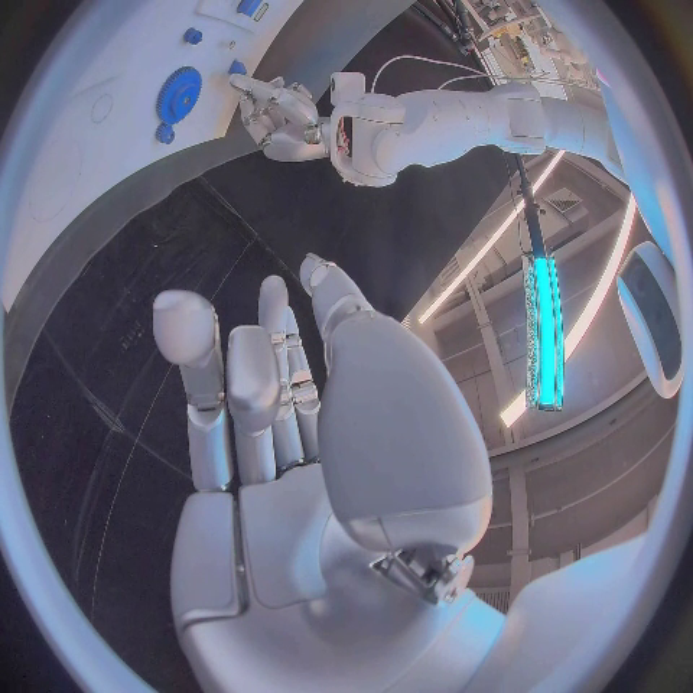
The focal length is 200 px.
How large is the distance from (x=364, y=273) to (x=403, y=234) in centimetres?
28.3

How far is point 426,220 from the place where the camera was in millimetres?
932

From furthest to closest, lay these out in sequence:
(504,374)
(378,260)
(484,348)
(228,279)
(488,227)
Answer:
(488,227) > (484,348) > (504,374) > (378,260) > (228,279)

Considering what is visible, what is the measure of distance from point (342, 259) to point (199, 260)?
69.0 centimetres

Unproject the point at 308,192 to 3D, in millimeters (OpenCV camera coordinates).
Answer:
(-139, -538, 748)

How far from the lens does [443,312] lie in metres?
2.79

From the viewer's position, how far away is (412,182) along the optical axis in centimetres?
79.0

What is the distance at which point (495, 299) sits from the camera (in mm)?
2176

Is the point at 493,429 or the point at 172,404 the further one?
the point at 493,429

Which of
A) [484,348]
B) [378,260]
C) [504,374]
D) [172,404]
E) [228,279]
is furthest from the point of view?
[484,348]

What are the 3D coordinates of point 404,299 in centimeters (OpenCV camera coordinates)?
(43.8, -25.3, 126.1)

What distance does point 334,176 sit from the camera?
72.3 cm

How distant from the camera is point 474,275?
2.48m

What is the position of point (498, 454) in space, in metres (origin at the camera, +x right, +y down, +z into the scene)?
(1.140, 0.619, 1.046)

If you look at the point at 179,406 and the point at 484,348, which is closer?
the point at 179,406

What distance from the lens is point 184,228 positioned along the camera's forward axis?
0.57 meters

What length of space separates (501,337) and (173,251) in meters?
3.02

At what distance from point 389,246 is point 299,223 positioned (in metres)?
0.49

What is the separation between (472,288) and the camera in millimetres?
2215

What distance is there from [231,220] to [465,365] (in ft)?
8.94

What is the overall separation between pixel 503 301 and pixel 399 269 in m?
2.11

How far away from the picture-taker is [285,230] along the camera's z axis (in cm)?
83.6

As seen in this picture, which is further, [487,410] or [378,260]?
[487,410]
